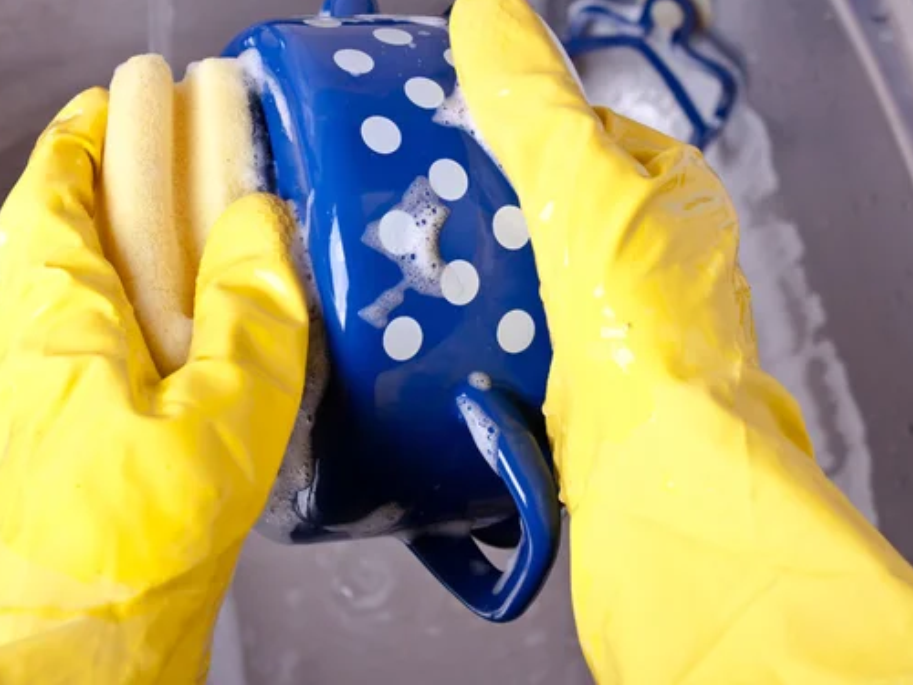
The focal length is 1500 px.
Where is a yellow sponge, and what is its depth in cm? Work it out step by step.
Position in the image: (170, 183)
Edge pixels: (159, 369), (188, 66)
Size in the image = √((188 - 159)² + (369 - 66)²) = 304 px
Physical size ≈ 10.5 cm
Distance from the camera = focal length × physical size / size in the image = 1500 × 10.5 / 304 = 51.8 cm
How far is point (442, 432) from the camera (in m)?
0.498
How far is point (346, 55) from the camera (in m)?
0.511
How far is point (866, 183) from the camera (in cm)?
73.9
